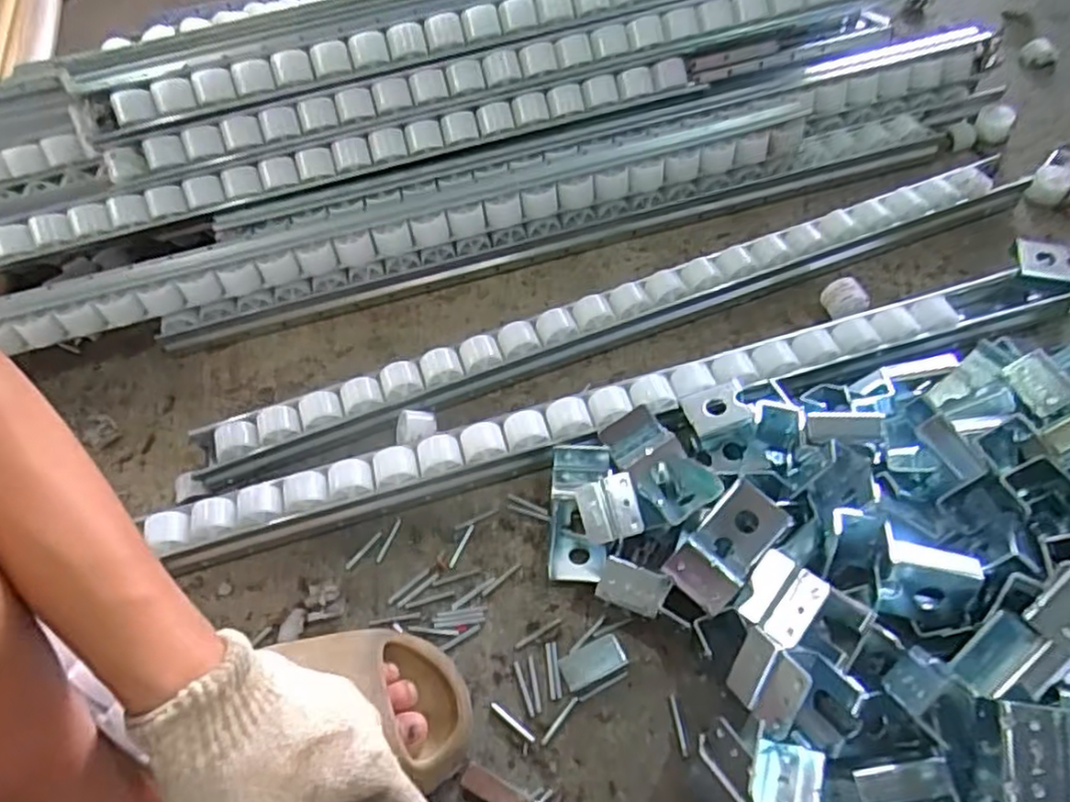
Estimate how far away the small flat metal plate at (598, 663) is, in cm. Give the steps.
Endpoints: (562, 678), (623, 648)
Actual size ≈ 4.7 cm
Size in pixels = √((623 − 562)² + (678 − 648)²) = 68 px
Focal length ≈ 710 px
Distance from the camera = focal length × actual size / size in pixels = 710 × 4.7 / 68 = 49.1 cm
